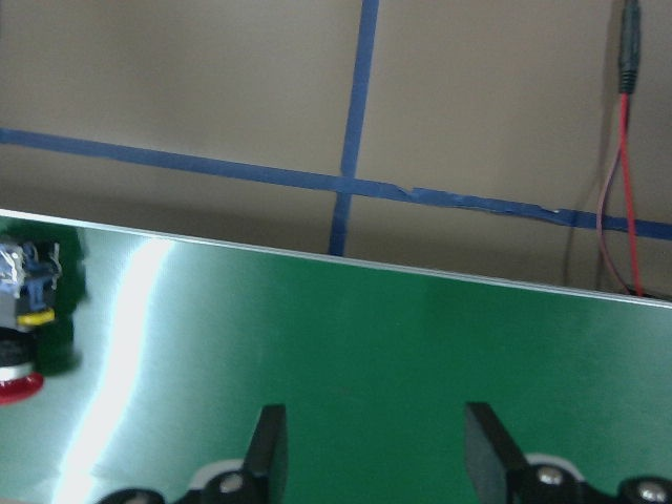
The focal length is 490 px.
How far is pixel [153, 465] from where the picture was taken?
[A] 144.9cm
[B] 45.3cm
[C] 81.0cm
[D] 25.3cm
D
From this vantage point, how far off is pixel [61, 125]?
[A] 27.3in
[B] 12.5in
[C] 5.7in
B
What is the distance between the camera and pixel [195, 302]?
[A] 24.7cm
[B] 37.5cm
A
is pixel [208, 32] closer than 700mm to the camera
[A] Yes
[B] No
A
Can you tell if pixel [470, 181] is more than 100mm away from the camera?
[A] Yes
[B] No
A
